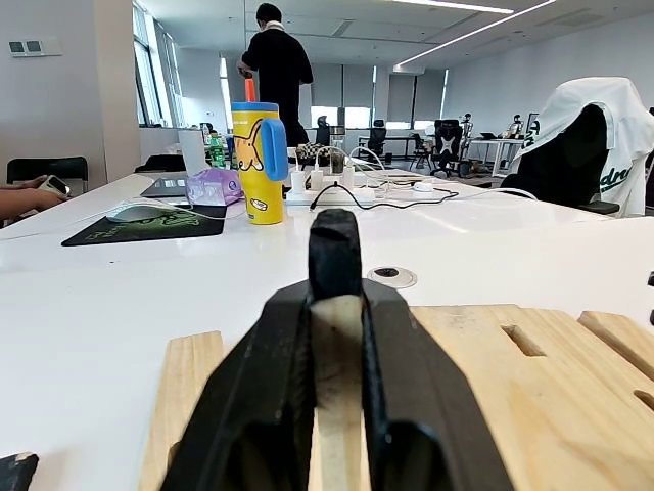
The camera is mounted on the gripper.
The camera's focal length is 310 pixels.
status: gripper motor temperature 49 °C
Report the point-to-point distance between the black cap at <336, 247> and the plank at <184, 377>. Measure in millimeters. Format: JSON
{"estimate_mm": 165}
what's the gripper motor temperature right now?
49 °c
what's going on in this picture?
a black gripper holds a dark-tipped wooden piece over a white table with slotted wooden boards, with a mug, cables and a person standing in an office behind.
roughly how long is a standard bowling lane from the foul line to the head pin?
it's about 18.3 metres, or 60 feet.
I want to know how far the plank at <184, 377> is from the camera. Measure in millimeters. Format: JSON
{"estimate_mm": 190}
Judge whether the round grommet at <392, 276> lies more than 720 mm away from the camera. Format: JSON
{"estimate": false}
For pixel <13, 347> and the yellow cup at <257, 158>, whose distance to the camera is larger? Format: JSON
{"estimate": "yellow cup at <257, 158>"}
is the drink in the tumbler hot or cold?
i can't tell the temperature of whatever's in it from a photo.
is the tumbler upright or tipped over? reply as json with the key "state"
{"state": "upright"}
